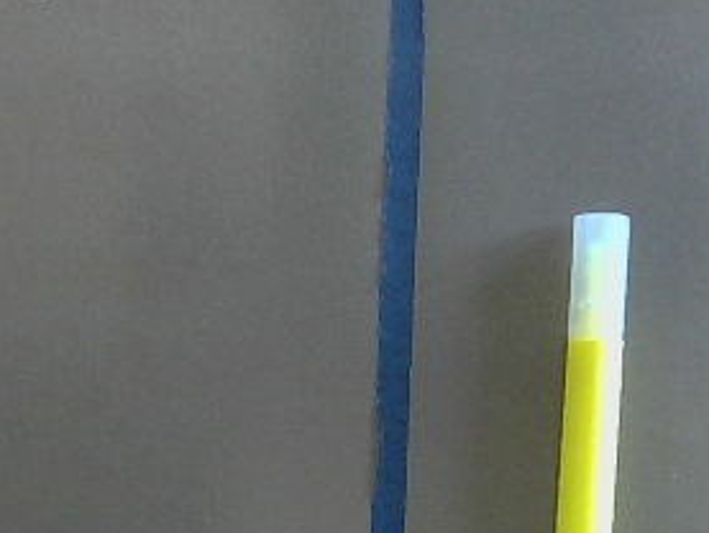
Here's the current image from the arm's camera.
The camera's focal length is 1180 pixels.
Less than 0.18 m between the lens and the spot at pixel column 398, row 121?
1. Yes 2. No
2.
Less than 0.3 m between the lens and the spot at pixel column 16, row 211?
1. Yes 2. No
2.
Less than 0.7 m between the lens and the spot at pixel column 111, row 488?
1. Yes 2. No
1.
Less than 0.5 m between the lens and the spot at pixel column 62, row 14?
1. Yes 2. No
1.
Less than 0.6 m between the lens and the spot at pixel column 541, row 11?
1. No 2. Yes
2.
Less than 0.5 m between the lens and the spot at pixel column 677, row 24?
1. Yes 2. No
1.
